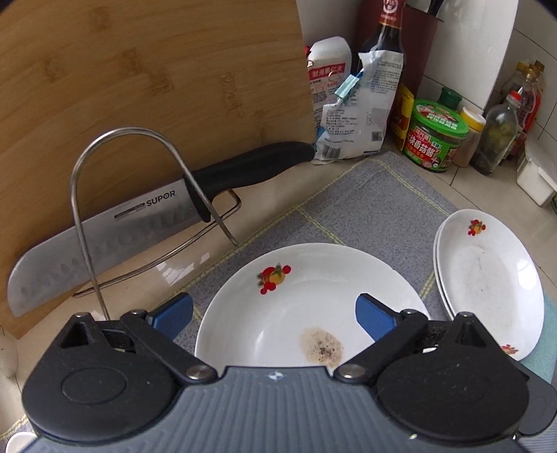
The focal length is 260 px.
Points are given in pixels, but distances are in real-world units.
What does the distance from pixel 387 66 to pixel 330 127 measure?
0.384ft

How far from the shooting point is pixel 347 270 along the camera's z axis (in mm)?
214

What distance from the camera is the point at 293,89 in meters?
0.23

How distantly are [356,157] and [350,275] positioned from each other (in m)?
0.20

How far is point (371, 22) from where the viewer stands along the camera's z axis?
0.28 meters

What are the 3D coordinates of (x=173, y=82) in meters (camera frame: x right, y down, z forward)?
(-0.072, -0.105, 0.149)

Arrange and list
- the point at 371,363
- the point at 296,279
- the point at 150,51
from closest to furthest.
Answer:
the point at 371,363 < the point at 150,51 < the point at 296,279

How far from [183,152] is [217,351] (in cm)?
14.6

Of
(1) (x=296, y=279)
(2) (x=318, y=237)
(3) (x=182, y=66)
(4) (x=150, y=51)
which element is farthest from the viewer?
(2) (x=318, y=237)

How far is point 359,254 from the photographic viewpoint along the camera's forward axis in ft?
0.69

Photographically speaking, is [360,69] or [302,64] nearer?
[302,64]

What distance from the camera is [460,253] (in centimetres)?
24.1

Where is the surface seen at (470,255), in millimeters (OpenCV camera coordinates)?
(227, 26, 240)

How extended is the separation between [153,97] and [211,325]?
164 mm

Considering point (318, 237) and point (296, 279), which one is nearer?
point (296, 279)

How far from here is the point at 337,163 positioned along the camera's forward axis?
0.34 meters

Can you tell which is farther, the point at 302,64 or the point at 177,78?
the point at 302,64

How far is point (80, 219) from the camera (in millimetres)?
129

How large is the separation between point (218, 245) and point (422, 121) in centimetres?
31.9

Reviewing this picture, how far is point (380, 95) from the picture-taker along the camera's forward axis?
281mm

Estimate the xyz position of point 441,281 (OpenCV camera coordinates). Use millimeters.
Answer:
(148, 43, 195)

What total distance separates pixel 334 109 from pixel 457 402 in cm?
30.3

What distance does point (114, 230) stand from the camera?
153 millimetres
